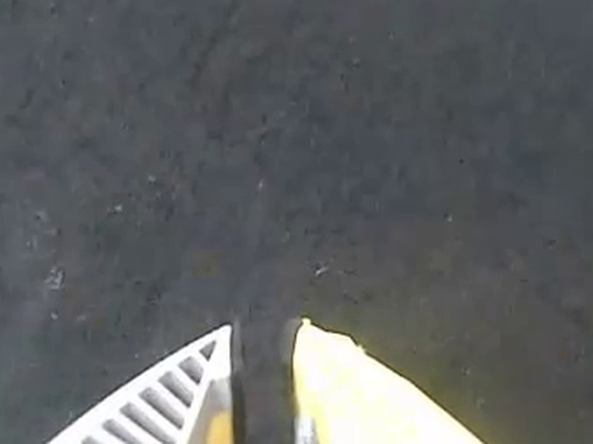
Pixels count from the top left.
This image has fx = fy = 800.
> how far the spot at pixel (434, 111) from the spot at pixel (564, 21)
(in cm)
6.2 cm.
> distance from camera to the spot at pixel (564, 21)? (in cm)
25.8 cm.
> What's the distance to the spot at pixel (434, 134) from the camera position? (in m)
0.228 m.
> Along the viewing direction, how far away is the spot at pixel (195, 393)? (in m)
0.111 m.
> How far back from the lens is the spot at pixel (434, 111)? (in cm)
23.2 cm.
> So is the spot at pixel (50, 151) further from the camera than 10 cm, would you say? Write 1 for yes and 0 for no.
1
